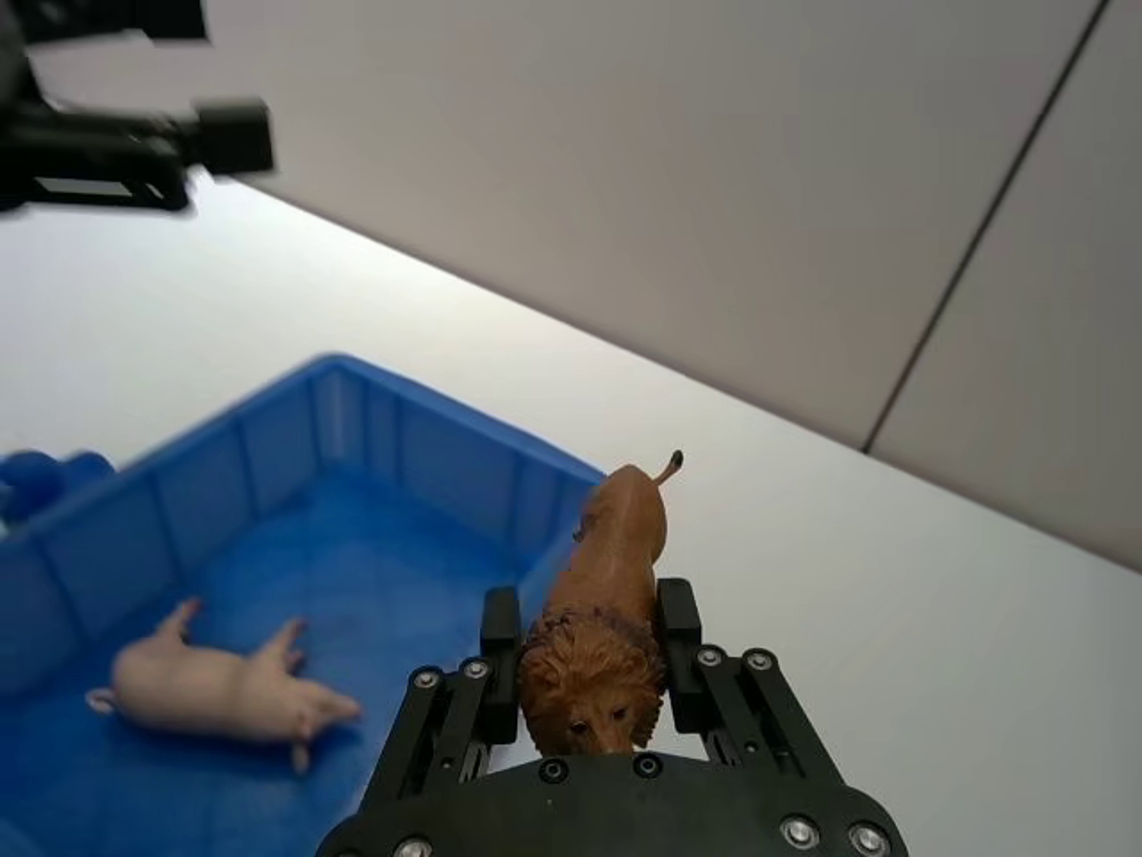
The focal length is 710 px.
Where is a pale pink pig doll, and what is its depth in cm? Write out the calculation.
Position in the image: (172, 686)
Opposite edges: (129, 645), (360, 714)
Span in the image = sqrt((360 - 129)**2 + (714 - 645)**2) = 241 px
Real span ~ 9.4 cm
Depth = focal length * real span / span in the image = 710 * 9.4 / 241 = 27.7 cm
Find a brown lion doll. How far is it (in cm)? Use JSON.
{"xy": [593, 670], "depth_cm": 14.7}
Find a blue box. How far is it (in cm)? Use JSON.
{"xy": [350, 500], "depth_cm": 39.5}
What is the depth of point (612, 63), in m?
0.487
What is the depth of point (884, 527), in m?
0.452
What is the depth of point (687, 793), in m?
0.106
